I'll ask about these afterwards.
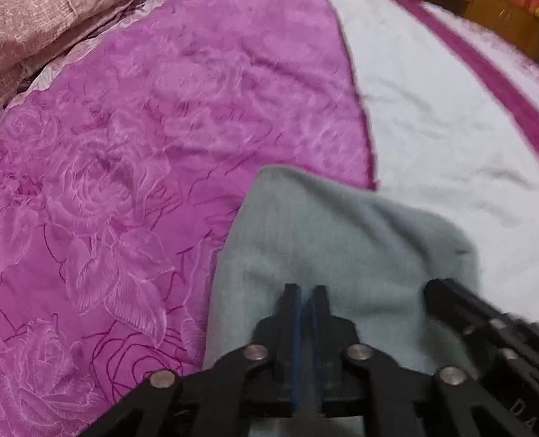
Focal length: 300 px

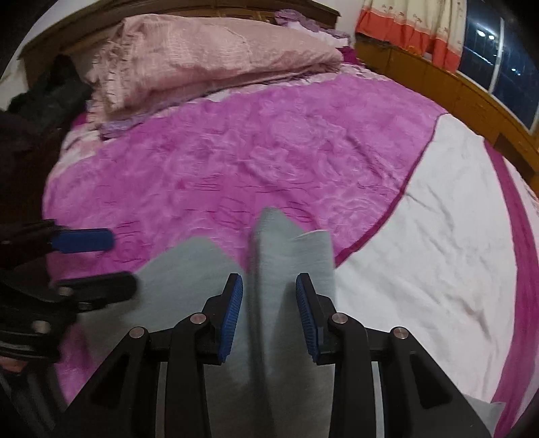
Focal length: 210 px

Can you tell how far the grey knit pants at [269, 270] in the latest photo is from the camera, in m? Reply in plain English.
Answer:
Depth: 0.139 meters.
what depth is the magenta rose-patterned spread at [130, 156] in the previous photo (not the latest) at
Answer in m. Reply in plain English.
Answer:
About 0.204 meters from the camera.
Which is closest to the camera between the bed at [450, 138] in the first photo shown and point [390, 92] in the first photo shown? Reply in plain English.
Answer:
The bed at [450, 138] in the first photo shown is the nearer one.
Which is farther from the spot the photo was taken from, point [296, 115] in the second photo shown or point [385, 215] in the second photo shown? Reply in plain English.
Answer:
Point [296, 115] in the second photo shown is more distant.
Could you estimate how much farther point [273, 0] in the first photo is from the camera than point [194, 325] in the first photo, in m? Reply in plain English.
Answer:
About 0.402 meters further away.
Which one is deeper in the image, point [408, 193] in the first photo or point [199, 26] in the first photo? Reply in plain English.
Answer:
The more distant is point [199, 26] in the first photo.
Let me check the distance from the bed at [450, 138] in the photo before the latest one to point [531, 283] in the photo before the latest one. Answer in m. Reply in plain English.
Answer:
It comes to 0.180 meters.
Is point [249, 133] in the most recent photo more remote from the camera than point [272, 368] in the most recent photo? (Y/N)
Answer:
Y
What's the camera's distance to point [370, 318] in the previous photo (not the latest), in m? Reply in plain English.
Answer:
Estimated at 0.128 meters.
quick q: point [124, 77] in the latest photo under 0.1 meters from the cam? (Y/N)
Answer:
N
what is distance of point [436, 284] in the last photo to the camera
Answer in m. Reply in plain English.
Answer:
The camera is 0.154 meters from point [436, 284] in the last photo.
